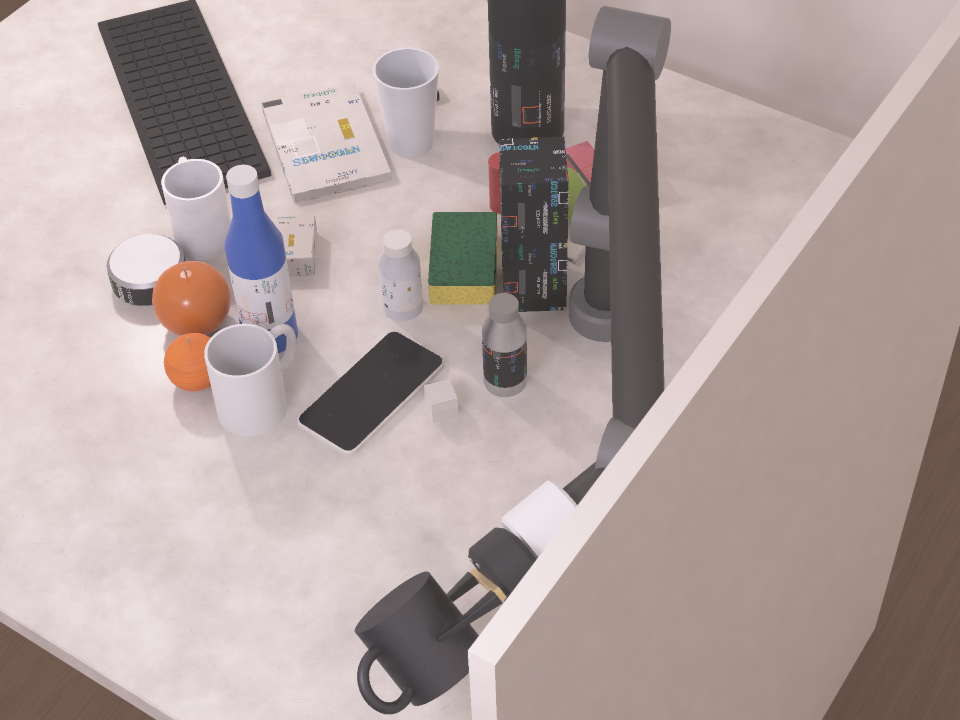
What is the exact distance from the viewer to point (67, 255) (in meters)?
1.885

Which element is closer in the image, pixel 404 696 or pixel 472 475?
pixel 404 696

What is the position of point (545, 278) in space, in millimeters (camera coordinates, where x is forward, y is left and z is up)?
(1770, -70, 87)

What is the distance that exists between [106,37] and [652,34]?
0.868 meters

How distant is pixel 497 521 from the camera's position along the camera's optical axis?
1625 mm

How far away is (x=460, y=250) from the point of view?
1822mm

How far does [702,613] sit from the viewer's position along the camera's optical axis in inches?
58.52

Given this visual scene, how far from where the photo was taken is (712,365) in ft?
3.897

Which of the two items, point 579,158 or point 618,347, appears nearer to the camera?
point 618,347

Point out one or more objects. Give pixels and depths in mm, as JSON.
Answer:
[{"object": "bottle", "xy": [504, 347], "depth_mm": 1671}, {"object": "keyboard", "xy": [180, 91], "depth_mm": 2050}]

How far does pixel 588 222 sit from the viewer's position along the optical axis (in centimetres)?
166.8

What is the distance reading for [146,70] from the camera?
6.806 ft

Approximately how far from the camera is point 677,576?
1347 mm

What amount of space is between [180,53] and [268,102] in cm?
15.6

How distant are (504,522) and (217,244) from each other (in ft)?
2.061

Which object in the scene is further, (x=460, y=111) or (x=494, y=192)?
(x=460, y=111)

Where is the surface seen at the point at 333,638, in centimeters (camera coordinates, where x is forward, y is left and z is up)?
(154.2, 13.6, -25.8)

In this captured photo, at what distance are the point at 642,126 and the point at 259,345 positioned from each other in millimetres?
459
